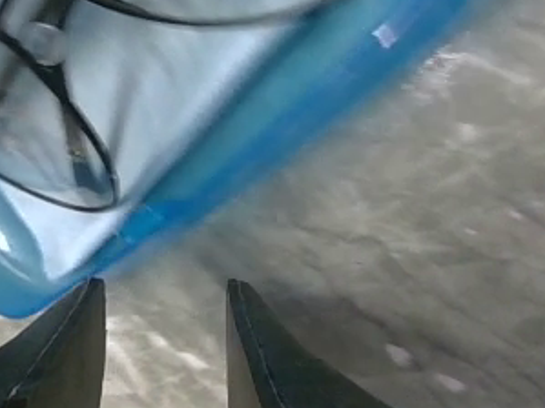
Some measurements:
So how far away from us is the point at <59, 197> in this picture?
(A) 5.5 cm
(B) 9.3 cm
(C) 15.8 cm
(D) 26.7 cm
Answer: C
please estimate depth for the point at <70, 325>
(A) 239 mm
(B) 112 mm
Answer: B
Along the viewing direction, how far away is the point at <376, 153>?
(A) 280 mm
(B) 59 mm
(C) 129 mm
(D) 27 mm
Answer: C
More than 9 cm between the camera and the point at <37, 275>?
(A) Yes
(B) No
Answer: A
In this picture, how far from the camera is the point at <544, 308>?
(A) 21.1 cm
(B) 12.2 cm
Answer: B
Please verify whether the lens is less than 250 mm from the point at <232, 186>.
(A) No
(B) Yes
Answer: B
